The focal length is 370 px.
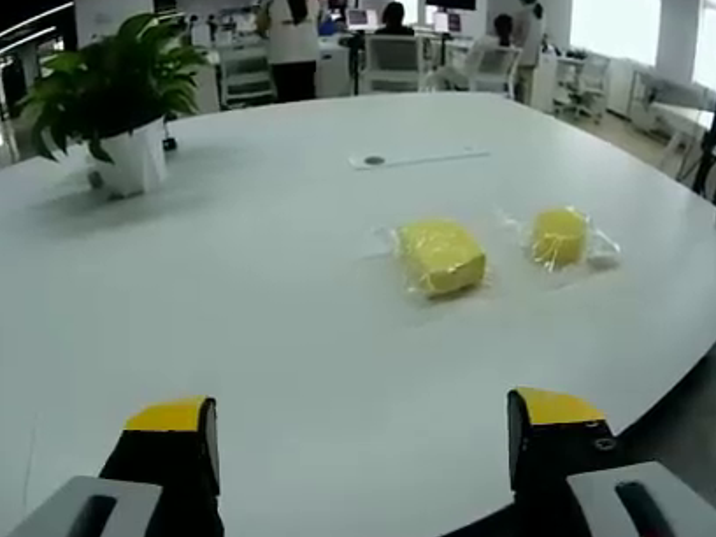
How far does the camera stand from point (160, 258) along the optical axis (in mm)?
453

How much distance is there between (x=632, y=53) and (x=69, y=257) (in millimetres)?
5924

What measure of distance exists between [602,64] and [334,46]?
3422mm

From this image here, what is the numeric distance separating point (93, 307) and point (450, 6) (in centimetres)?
401.9

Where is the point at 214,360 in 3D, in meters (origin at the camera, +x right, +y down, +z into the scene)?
(-0.134, 0.089, 0.326)

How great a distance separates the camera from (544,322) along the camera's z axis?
0.353 m

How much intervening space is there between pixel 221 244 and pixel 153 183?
0.283 m

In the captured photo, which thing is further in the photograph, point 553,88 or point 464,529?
point 553,88

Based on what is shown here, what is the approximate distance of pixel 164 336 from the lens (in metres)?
0.348

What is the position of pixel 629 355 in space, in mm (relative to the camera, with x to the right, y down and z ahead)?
(277, 99, 302)

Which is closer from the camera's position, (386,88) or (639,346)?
(639,346)

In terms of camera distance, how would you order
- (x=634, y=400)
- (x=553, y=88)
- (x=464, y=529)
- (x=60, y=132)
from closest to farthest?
(x=464, y=529) → (x=634, y=400) → (x=60, y=132) → (x=553, y=88)

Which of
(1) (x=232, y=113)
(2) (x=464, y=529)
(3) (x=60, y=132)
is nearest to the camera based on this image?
(2) (x=464, y=529)

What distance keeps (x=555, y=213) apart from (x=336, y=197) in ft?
1.083

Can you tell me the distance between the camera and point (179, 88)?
544mm

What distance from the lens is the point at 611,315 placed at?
0.348m

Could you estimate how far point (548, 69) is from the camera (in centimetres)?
348.0

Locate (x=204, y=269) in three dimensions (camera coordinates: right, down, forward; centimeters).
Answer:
(-19.1, 0.4, 43.7)

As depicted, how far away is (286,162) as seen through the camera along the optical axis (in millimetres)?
698

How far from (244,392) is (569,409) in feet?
0.895

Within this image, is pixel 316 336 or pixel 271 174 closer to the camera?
pixel 316 336

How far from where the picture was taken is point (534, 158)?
2.317ft

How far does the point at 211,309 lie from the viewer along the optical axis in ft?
1.251
